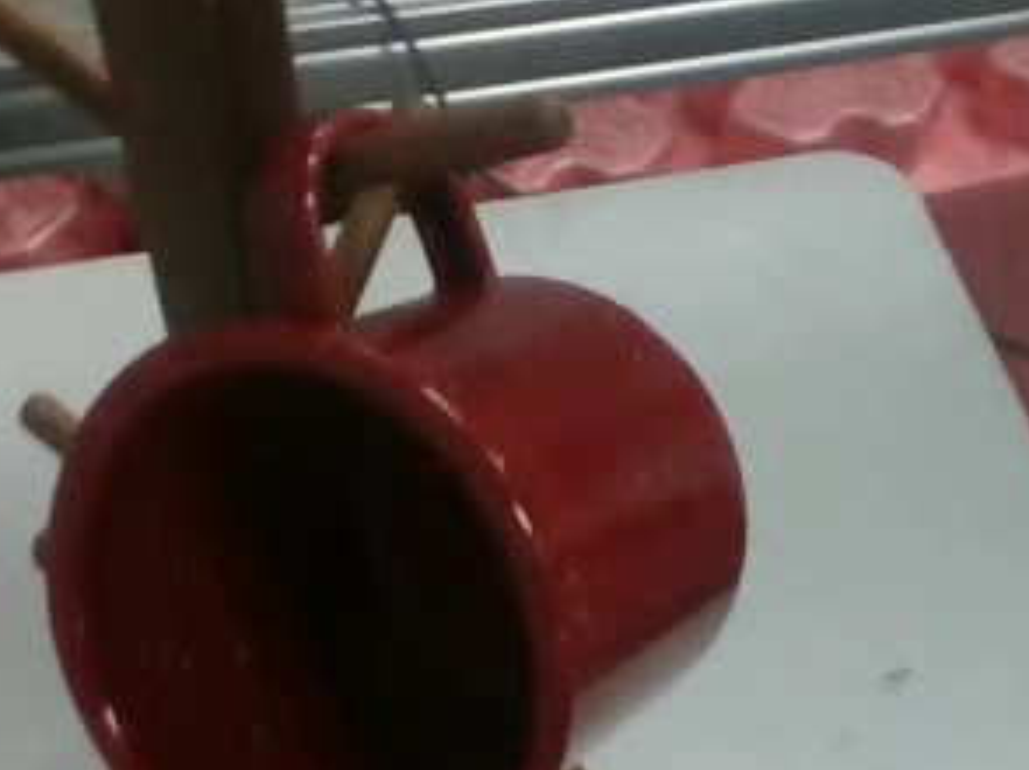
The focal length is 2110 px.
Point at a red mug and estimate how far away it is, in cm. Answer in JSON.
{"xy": [372, 565], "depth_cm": 43.1}
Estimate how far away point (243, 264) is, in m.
0.37
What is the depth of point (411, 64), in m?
0.93
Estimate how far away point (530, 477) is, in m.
0.32
